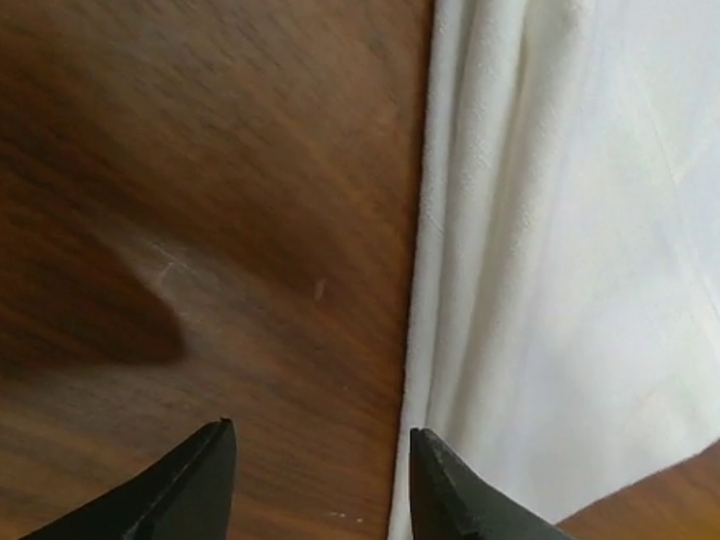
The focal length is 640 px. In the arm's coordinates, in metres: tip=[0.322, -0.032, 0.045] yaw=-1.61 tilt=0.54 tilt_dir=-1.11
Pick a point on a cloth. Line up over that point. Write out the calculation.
Cloth: pixel (645, 196)
Spot straight below the gripper: (265, 362)
Error right in the image ≈ 0.134 m
Error up in the image ≈ 0.025 m
Image right, in the arm's axes = (cos(yaw), sin(yaw)) = (cos(-1.61), sin(-1.61)) = (-0.039, -0.999)
Image up, in the arm's axes = (-sin(yaw), cos(yaw)) = (0.999, -0.039)
Move = error right × image right + error up × image up = 0.134 × (-0.039, -0.999) + 0.025 × (0.999, -0.039) = (0.020, -0.135) m
Goal = tip + move = (0.322, -0.032) + (0.020, -0.135) = (0.342, -0.167) m
Distance to move = √(0.020² + (-0.135)²) = 0.136 m
Lined up before the move (within 0.02 m)? 0.136 ≥ 0.02, so no
